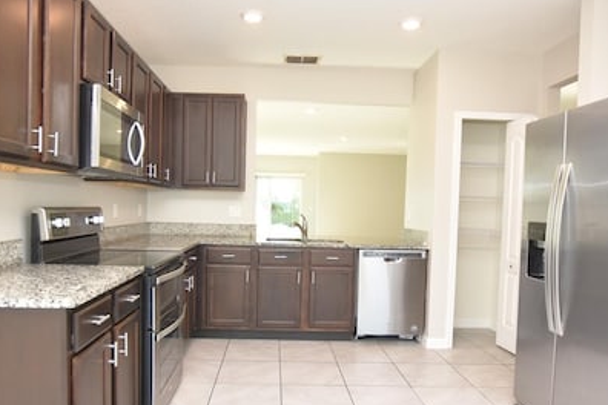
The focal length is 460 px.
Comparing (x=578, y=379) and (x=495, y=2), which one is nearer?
(x=578, y=379)

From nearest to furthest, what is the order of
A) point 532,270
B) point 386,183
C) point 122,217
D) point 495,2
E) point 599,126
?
point 599,126 → point 532,270 → point 495,2 → point 122,217 → point 386,183

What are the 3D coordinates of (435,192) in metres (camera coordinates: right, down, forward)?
(1.11, -0.08, 3.99)

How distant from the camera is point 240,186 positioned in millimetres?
4351

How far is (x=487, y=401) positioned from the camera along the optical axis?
2.90m

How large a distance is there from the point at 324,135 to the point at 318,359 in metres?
5.07

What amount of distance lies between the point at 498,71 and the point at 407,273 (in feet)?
6.17

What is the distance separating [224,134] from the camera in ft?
14.2

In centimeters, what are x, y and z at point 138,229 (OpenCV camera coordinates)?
(-154, 26, 425)

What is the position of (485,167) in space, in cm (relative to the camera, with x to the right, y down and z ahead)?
(179, -33, 468)

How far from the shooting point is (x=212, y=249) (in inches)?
159

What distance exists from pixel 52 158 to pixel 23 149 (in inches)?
8.8

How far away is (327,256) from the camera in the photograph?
4.07 metres

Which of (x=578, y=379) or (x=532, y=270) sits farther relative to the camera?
(x=532, y=270)

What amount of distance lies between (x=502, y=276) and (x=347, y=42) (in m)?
2.42

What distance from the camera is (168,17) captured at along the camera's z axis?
335 cm

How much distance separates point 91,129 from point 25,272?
737 millimetres

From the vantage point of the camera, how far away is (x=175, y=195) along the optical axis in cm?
458

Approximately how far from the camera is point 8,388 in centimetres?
147

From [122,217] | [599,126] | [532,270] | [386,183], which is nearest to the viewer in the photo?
[599,126]

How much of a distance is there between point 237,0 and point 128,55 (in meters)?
0.79

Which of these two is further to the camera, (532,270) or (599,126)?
(532,270)

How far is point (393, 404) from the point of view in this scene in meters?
2.79
